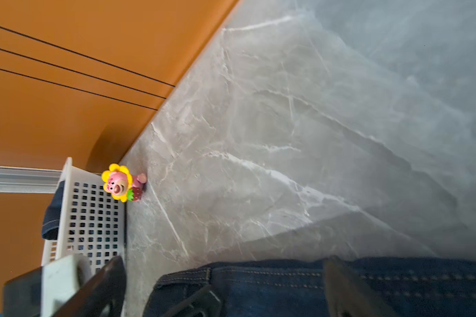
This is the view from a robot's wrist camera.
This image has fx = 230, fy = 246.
Query: Is the tool tip left of the small yellow flower toy at (118, 182)?
Result: No.
Query: How much lateral travel brings the tool tip in line with the white perforated basket at (89, 213)? Tell me briefly.
Result: 0.215 meters left or so.
Query: What is the depth gap between the gripper fingertips and the small yellow flower toy at (118, 182), along the approach direction only? Tell me briefly.
Result: 0.233 meters or so.
